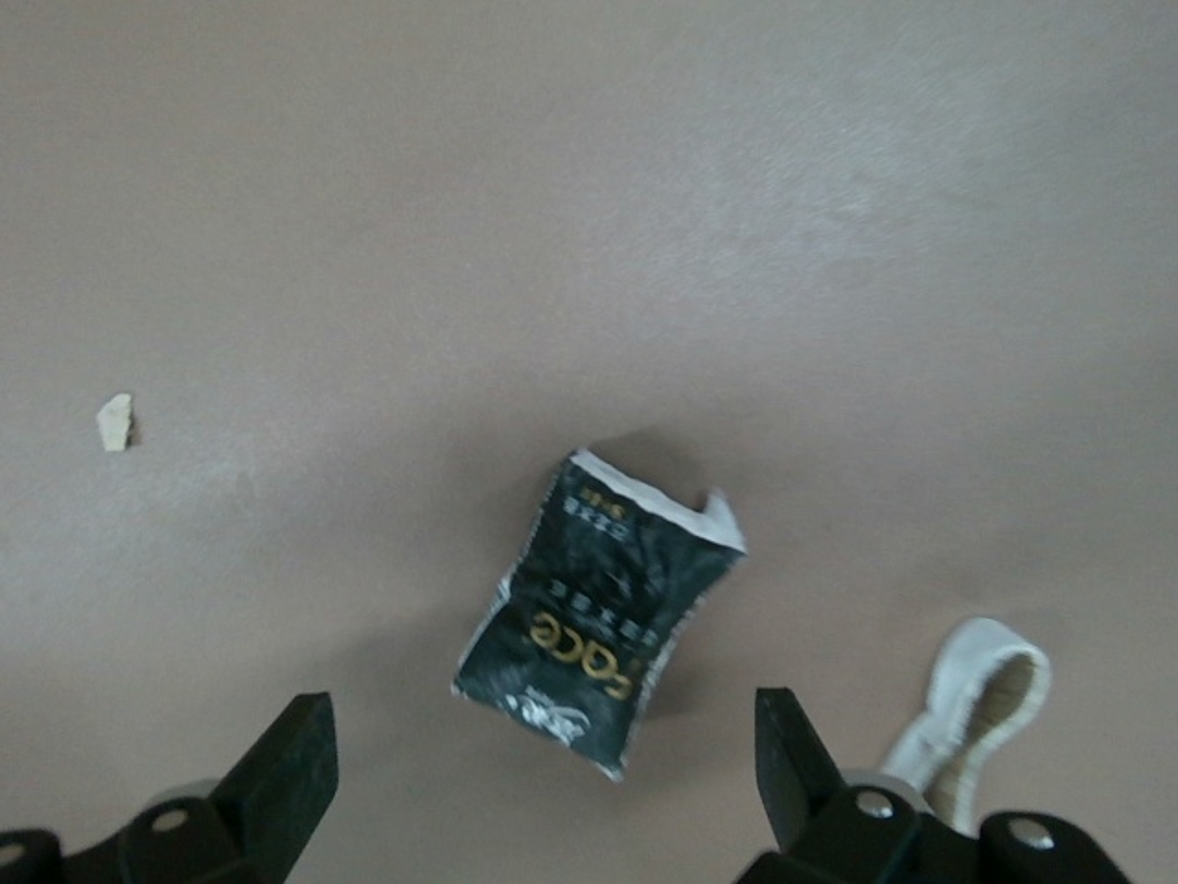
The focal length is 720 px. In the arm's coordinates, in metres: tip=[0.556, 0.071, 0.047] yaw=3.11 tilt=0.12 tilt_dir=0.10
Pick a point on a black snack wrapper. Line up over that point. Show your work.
Black snack wrapper: at (599, 617)
Spot straight below the gripper: (565, 650)
Offset right in the picture ≈ 0.010 m
Offset up in the picture ≈ 0.010 m
Picture right, in the arm's axes = (cos(yaw), sin(yaw)) = (cos(3.11), sin(3.11)) = (-1.000, 0.032)
Picture up, in the arm's axes = (-sin(yaw), cos(yaw)) = (-0.032, -1.000)
Move = offset right · picture right + offset up · picture up = 0.010 · (-1.000, 0.032) + 0.010 · (-0.032, -1.000) = (-0.010, -0.010) m
New position = tip + move = (0.556, 0.071) + (-0.010, -0.010) = (0.546, 0.061) m
Distance to move = √((-0.010)² + (-0.010)²) = 0.014 m
Lined up to begin with (within 0.02 m)? 0.014 < 0.02, so yes
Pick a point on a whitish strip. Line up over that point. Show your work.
Whitish strip: at (976, 691)
Spot straight below the gripper: (565, 650)
Offset right in the picture ≈ 0.115 m
Offset up in the picture ≈ -0.015 m
Picture right, in the arm's axes = (cos(yaw), sin(yaw)) = (cos(3.11), sin(3.11)) = (-1.000, 0.032)
Picture up, in the arm's axes = (-sin(yaw), cos(yaw)) = (-0.032, -1.000)
Move = offset right · picture right + offset up · picture up = 0.115 · (-1.000, 0.032) + (-0.015) · (-0.032, -1.000) = (-0.115, 0.019) m
New position = tip + move = (0.556, 0.071) + (-0.115, 0.019) = (0.441, 0.090) m
Distance to move = √((-0.115)² + 0.019²) = 0.117 m
Lined up to begin with (within 0.02 m)? 0.117 ≥ 0.02, so no
